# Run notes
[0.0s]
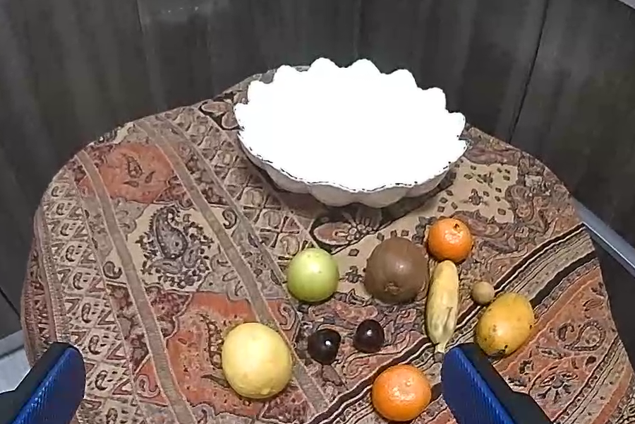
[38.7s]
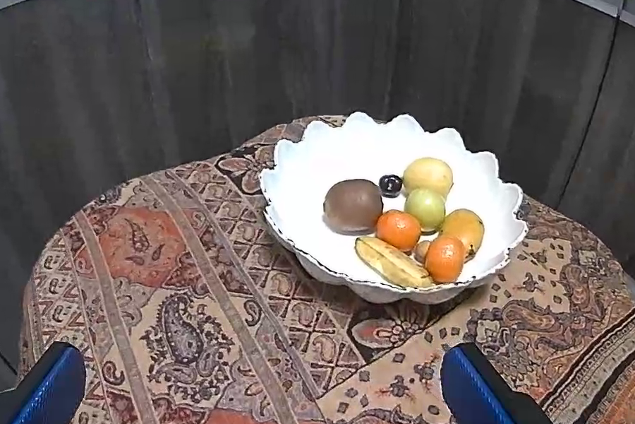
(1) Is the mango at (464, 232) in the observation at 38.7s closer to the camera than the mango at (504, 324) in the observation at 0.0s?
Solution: nope
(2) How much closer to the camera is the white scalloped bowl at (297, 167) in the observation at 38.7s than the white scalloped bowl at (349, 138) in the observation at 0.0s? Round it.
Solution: 3 in
